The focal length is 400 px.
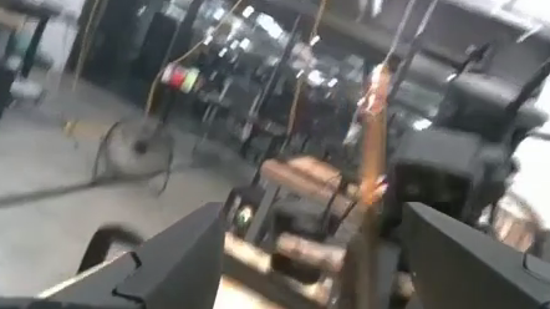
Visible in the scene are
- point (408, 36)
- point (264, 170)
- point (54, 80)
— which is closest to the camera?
point (264, 170)

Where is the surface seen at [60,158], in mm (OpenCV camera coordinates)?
(-1652, 33, 3127)

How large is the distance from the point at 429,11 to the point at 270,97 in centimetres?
197.9

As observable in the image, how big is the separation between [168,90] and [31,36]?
1.351m

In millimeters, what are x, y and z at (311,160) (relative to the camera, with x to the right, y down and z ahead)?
(240, 36, 2634)

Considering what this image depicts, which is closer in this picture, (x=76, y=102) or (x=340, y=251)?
(x=340, y=251)

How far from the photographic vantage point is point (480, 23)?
14.106 feet

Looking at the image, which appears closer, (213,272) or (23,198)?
(213,272)

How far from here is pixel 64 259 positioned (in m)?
2.011

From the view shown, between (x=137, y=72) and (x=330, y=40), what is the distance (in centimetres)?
228.2

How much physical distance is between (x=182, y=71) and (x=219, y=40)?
654mm

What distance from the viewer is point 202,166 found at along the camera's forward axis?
14.972 feet

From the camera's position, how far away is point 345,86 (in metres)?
4.488

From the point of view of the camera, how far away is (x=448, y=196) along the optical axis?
0.220m

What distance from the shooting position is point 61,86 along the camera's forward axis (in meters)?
4.770

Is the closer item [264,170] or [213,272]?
[213,272]

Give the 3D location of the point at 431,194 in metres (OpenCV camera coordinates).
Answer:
(0.088, 0.023, 0.225)

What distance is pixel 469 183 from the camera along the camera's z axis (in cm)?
20.9

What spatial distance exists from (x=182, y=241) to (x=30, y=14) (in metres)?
3.921

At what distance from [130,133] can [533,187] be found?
3892 millimetres

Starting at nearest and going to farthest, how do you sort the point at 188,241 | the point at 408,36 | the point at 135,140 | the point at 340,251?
the point at 188,241
the point at 340,251
the point at 135,140
the point at 408,36

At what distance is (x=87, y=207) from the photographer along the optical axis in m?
2.604

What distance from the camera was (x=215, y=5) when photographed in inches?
181.66
